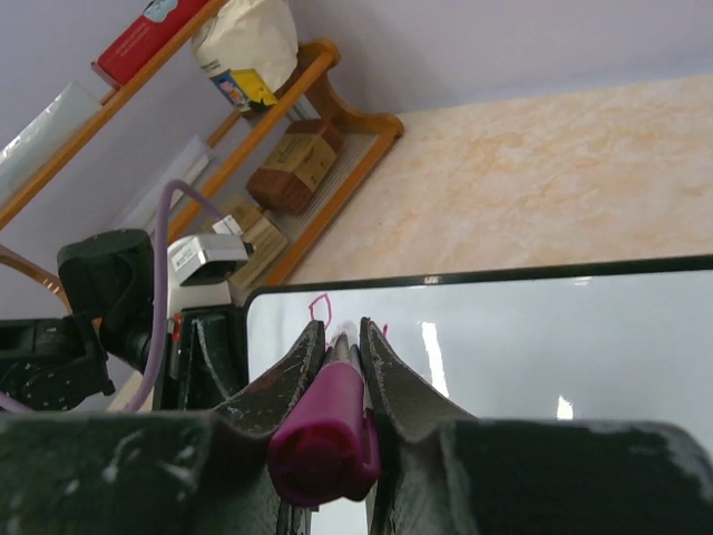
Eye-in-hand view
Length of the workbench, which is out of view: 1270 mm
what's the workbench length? The workbench is 1270 mm long.
How much distance separates the camera from point (290, 17), in m? Just the number. 0.600
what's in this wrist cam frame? A gripper holds a magenta marker against a white board with a few pink strokes on it, with another robot arm at left and a wooden shelf of boxes and bags behind.
Compute the norm of the vector from point (570, 299) to the magenta marker @ (325, 437). Give it in m. Just the number. 0.148
Quick one: point (335, 31) nearer the lens than the magenta marker @ (325, 437)? (yes/no) No.
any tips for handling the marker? Keep a firm grip on the barrel and press the tip only lightly on the surface.
Please report the distance between the lens and point (616, 302). Give it in m. Just the number. 0.167
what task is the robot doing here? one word Drawing
